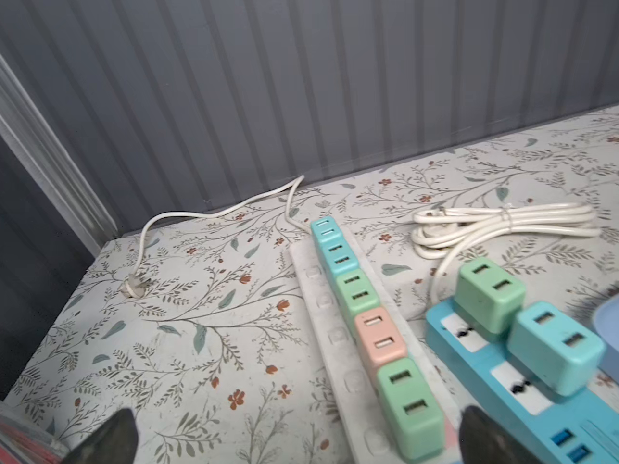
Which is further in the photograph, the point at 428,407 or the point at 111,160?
the point at 111,160

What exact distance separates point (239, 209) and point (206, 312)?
0.212m

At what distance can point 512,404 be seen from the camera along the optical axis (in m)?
0.215

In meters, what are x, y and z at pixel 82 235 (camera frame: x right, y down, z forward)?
(-0.415, 0.007, 0.576)

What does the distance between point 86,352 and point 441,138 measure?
1.990ft

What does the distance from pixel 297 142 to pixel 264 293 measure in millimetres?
275

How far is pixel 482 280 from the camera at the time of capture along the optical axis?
23.7cm

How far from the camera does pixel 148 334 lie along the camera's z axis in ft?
1.239

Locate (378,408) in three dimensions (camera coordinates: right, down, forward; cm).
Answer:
(4.9, 11.8, 23.0)

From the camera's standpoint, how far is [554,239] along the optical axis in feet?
1.149

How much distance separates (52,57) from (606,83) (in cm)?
85.3

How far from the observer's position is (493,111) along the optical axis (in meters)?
0.555

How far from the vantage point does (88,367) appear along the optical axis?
0.360 metres

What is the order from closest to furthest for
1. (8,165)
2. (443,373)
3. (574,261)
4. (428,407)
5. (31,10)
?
1. (428,407)
2. (443,373)
3. (574,261)
4. (31,10)
5. (8,165)

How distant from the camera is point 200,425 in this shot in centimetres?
28.0

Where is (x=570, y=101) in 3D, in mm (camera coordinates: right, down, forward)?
(428, -201, 556)

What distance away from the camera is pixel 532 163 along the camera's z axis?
1.503ft

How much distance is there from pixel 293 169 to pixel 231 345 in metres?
0.333

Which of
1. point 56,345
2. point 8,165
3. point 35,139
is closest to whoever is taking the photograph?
point 56,345

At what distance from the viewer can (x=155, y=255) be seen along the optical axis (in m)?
0.506

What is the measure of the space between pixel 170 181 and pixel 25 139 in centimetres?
21.7

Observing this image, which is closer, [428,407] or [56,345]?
[428,407]
